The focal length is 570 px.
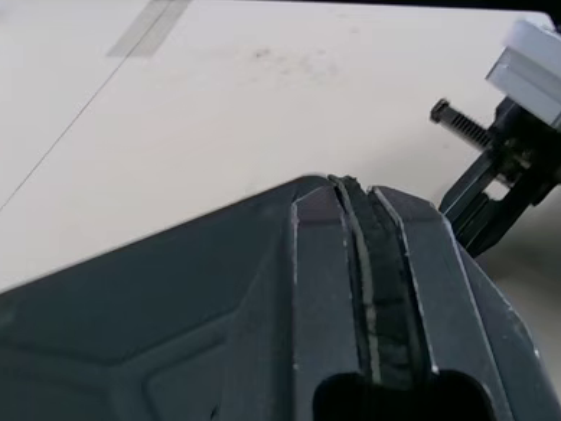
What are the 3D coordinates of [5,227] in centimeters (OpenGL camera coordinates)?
(-18.2, -1.2, -39.0)

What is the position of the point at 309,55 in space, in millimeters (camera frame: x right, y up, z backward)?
(30, 154, -577)

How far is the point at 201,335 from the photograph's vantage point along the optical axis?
0.735 feet

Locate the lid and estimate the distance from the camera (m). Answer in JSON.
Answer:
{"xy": [123, 382], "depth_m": 0.211}

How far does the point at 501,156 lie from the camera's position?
0.283 m

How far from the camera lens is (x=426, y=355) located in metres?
0.057

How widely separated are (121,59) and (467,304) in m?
0.563

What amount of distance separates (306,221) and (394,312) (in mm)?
19

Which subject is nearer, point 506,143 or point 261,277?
point 261,277

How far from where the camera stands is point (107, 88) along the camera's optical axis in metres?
0.549

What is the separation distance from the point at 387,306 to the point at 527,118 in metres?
0.239

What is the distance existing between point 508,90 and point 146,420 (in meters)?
0.208

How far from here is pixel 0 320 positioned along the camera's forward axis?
24.9 centimetres

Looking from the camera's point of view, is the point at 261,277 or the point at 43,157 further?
the point at 43,157

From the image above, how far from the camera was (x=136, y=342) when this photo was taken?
224mm

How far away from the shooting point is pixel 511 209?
29.0cm

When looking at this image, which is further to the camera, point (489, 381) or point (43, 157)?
point (43, 157)

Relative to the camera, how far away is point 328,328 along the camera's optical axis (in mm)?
59
